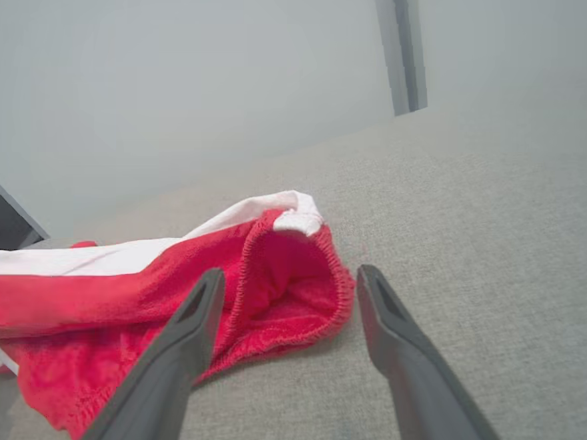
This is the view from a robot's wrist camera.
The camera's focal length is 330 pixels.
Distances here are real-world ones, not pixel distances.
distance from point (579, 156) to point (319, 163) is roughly 226 millimeters
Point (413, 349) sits 76 millimeters from the camera.
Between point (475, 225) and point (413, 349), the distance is 175 millimeters.
